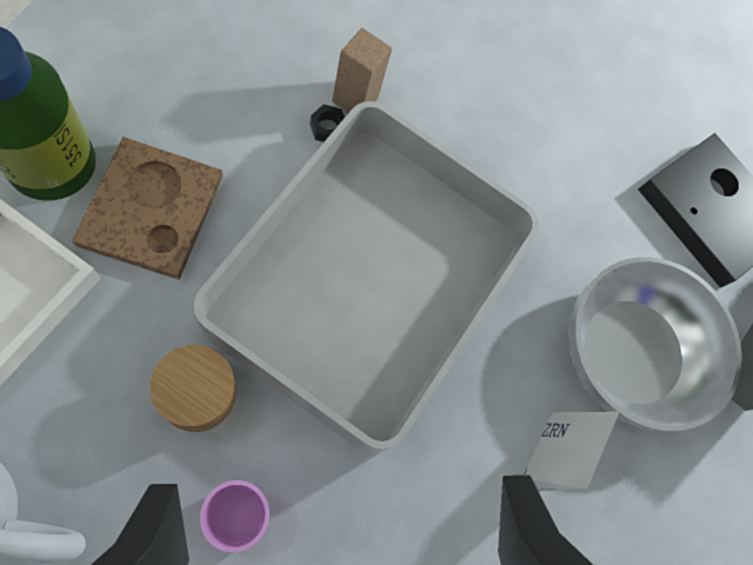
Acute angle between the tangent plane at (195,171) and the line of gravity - 90°
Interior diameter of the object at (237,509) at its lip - 28 mm
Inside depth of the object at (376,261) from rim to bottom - 28 mm
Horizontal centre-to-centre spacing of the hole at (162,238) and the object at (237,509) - 148 mm
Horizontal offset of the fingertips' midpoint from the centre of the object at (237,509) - 32 mm
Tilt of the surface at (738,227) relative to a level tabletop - 0°
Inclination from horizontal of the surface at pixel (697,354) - 43°
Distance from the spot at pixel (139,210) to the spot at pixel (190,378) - 102 mm
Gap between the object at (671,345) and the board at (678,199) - 30 mm
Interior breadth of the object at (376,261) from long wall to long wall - 117 mm
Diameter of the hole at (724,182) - 20 mm
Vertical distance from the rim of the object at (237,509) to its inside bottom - 21 mm
